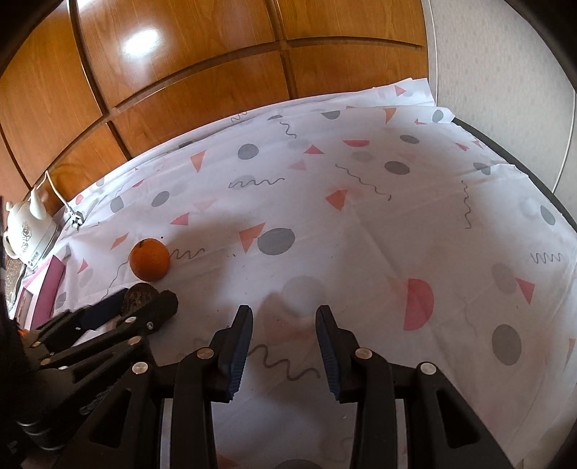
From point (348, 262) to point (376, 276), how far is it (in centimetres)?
2.2

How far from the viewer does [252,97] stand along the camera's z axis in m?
0.363

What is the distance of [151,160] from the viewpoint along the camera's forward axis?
1.221 feet

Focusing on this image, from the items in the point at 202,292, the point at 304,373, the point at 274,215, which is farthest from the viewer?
the point at 274,215

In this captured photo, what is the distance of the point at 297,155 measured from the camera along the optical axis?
0.865ft

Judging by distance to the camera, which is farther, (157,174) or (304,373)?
(157,174)

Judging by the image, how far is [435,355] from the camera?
94mm

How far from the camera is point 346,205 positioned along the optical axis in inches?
7.37

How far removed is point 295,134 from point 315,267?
217 mm

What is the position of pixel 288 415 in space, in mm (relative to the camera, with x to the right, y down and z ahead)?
(3, 86, 93)

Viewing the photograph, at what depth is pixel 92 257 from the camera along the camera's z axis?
0.223 metres

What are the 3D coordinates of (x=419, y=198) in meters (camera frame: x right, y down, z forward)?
(0.128, -0.050, 0.176)

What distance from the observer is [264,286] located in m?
0.152

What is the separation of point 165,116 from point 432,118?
52.1cm

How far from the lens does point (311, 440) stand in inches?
3.20

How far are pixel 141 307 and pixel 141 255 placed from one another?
5.9 centimetres

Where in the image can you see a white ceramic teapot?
[25, 227]

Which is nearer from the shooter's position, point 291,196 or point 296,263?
point 296,263
